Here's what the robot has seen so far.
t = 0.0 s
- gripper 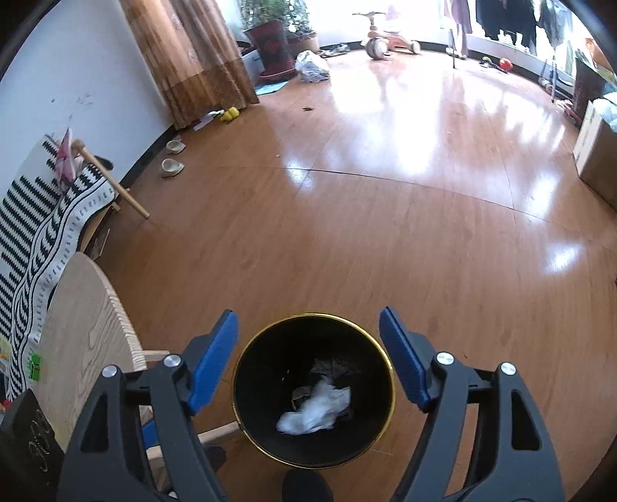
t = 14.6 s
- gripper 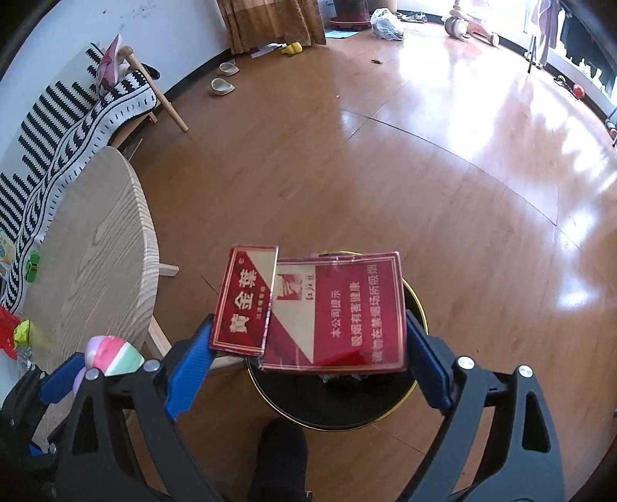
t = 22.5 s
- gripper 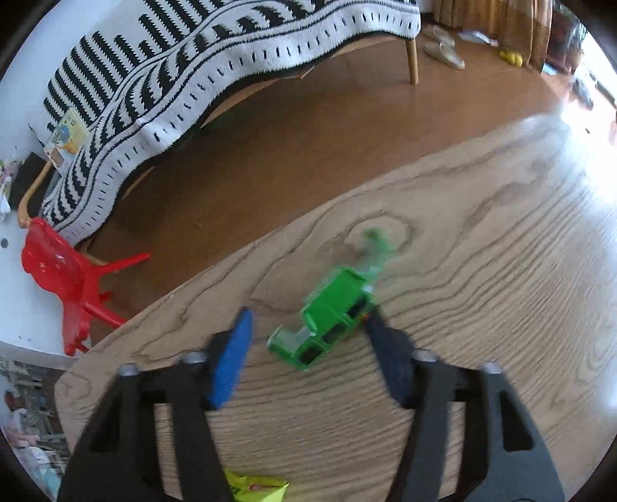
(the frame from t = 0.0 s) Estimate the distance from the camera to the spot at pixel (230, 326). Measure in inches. around 4.1 inches
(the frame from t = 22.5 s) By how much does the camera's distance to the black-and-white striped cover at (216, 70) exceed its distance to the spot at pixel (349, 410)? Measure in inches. around 11.8 inches
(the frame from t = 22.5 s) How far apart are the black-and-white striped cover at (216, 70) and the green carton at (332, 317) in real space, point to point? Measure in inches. around 24.0 inches
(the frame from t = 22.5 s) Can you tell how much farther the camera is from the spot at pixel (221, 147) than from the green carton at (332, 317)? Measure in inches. around 32.5 inches
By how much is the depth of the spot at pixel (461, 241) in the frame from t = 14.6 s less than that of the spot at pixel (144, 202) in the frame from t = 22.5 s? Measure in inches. 17.9 inches
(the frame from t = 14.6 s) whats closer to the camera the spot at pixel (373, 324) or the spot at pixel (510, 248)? the spot at pixel (373, 324)
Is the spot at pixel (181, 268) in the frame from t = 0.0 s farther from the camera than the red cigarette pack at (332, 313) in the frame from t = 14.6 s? yes
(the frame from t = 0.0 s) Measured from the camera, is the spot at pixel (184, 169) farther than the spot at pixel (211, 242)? yes
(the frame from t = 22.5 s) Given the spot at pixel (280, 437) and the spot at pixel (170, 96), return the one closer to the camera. the spot at pixel (280, 437)
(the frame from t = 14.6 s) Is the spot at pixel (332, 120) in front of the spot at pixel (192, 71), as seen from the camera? yes
